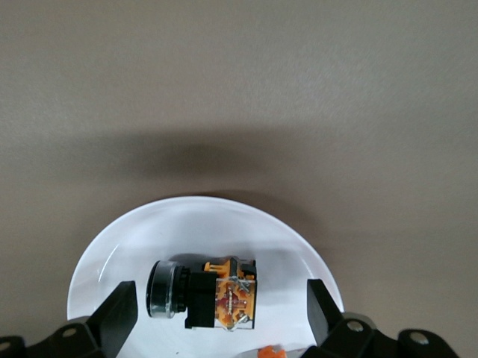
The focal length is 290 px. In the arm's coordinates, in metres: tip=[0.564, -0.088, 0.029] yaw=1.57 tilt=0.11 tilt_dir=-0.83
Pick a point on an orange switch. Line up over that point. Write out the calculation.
Orange switch: pixel (202, 294)
Going straight down, the gripper lands at: (227, 260)
Gap right in the picture ≈ -0.014 m
Gap up in the picture ≈ -0.014 m
Picture right, in the arm's axes = (cos(yaw), sin(yaw)) = (cos(1.57), sin(1.57)) = (0.001, 1.000)
Picture up, in the arm's axes = (-sin(yaw), cos(yaw)) = (-1.000, 0.001)
Move = gap right × picture right + gap up × picture up = -0.014 × (0.001, 1.000) + (-0.014) × (-1.000, 0.001) = (0.014, -0.014) m
New position = tip + move = (0.564, -0.088) + (0.014, -0.014) = (0.578, -0.102) m
Length of the move = √(0.014² + (-0.014)²) = 0.01980 m
Lined up to begin with (within 0.02 m)? 0.01980 < 0.02, so yes
